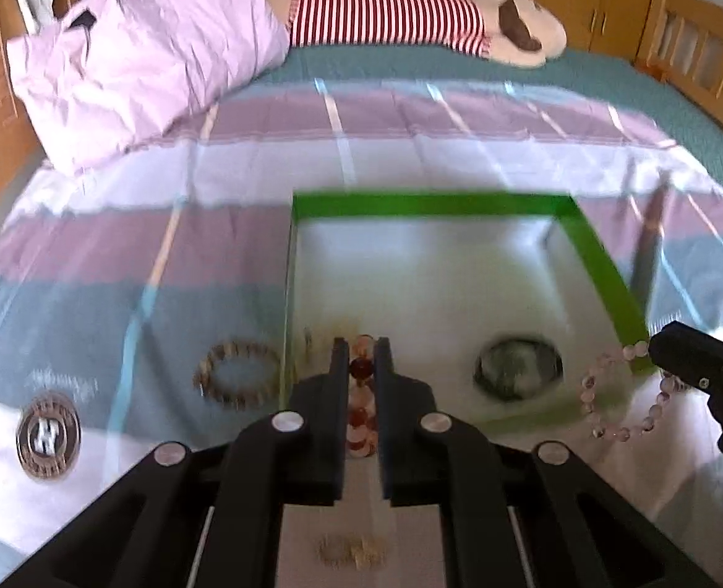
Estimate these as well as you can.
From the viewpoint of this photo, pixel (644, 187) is forty-nine centimetres away.
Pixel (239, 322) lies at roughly thirty-two centimetres from the camera.
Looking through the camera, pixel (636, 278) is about thirty-seven centimetres away.
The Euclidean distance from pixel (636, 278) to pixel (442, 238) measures twenty-five centimetres.
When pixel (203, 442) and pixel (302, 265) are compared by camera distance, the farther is pixel (302, 265).
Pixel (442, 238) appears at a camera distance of thirty-seven centimetres.
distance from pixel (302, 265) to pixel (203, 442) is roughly eighteen centimetres
